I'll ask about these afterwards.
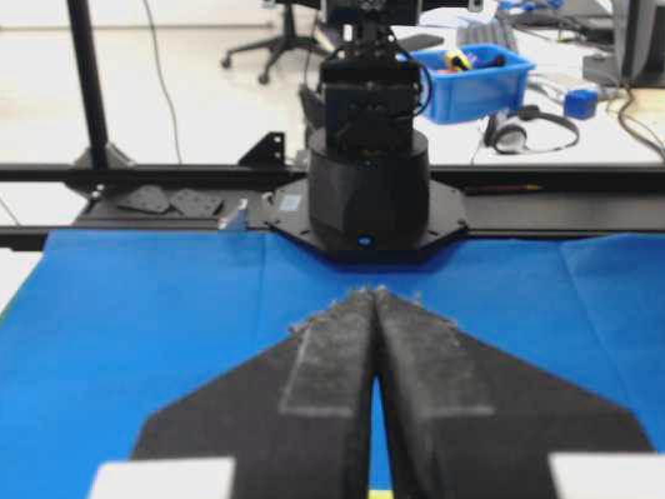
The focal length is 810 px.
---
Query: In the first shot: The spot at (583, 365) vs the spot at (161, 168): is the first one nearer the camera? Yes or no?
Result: Yes
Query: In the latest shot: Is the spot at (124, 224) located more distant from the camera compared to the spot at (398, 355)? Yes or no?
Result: Yes
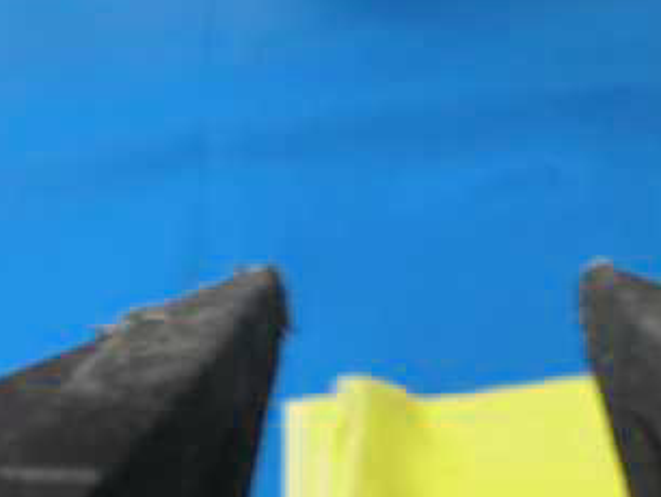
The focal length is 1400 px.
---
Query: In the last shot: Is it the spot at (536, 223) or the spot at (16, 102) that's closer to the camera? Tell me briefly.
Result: Looks like the spot at (536, 223).
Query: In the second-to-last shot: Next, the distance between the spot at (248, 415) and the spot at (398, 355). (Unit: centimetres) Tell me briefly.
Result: Estimated: 3.5 centimetres.
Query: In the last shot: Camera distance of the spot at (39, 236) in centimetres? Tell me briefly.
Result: Roughly 61.9 centimetres from the viewpoint.
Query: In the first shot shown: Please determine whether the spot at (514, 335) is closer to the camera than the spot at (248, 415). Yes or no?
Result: No
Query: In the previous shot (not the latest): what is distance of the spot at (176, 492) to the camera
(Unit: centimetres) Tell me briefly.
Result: It's about 7.7 centimetres away.
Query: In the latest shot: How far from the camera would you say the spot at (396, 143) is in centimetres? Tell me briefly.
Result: The spot at (396, 143) sits about 64.2 centimetres away.
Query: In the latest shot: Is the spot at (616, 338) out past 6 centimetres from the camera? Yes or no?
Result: Yes
